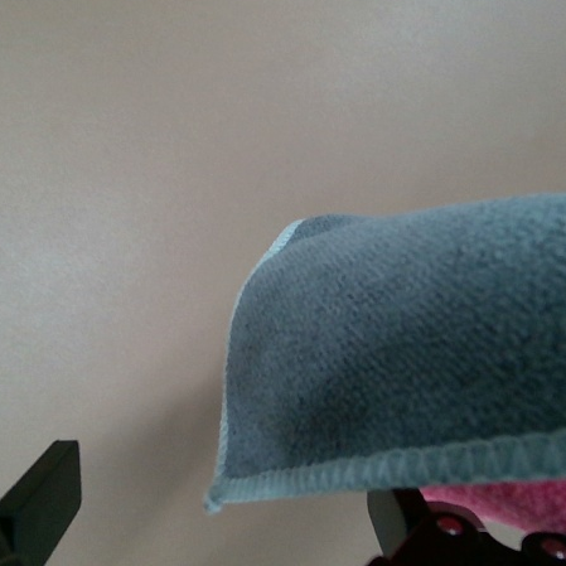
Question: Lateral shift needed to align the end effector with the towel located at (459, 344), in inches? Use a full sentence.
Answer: Centering the tool tip on the towel located at (459, 344) calls for a sideways translation of 2.1 inches right.

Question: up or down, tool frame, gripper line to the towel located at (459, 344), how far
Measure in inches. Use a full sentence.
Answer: Viewed through the wrist-mounted camera, the towel located at (459, 344) is displaced vertically from the gripper's boresight by 2.0 inches up.

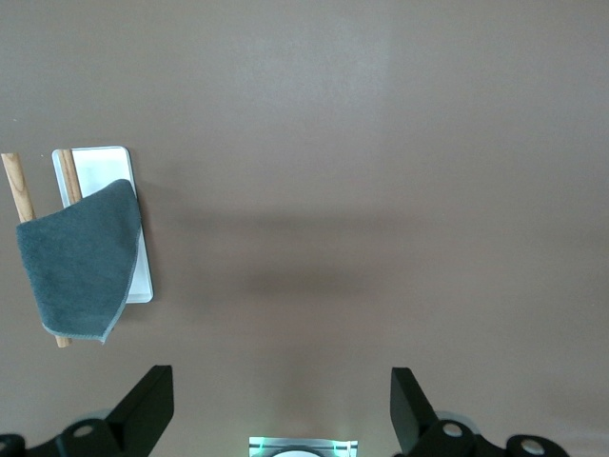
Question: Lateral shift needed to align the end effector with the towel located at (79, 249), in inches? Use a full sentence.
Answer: Centering the tool tip on the towel located at (79, 249) calls for a sideways translation of 10.5 inches left.

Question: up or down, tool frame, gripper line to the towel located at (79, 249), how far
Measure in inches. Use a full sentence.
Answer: Viewed through the wrist-mounted camera, the towel located at (79, 249) is displaced vertically from the gripper's boresight by 0.7 inches up.

